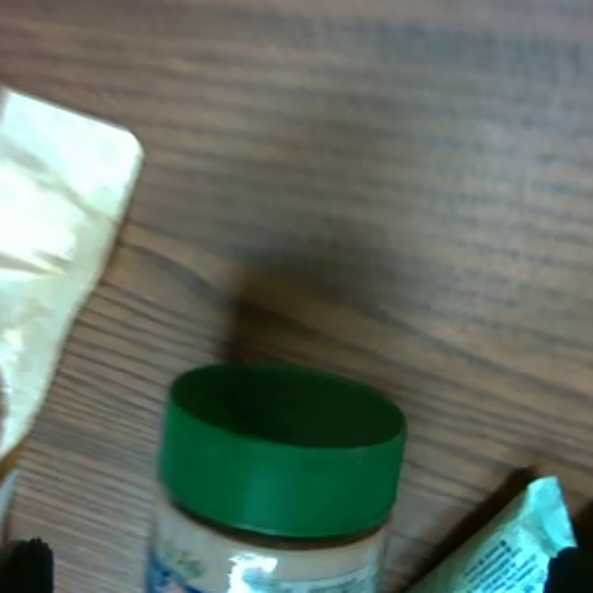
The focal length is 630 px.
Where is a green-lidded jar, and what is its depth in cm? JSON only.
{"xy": [281, 446], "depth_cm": 13.8}
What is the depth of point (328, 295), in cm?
19.9
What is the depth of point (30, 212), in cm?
18.8
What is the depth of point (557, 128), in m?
0.182
